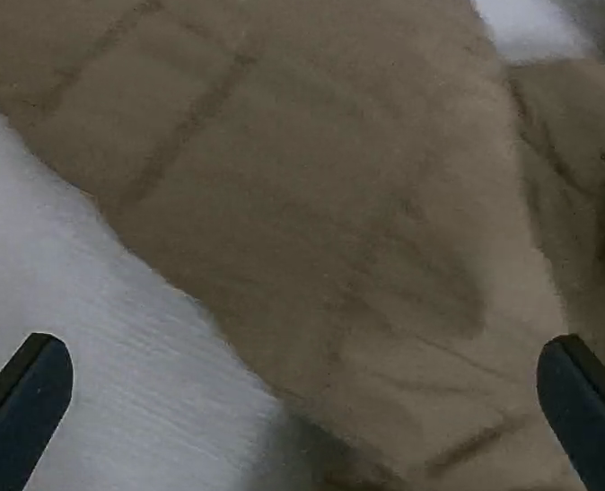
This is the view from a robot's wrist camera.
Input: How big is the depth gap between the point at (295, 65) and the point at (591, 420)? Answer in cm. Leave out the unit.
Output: 8.2
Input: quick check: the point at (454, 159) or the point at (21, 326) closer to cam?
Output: point at (454, 159)
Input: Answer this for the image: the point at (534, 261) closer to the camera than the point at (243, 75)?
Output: yes
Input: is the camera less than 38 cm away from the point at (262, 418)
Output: yes
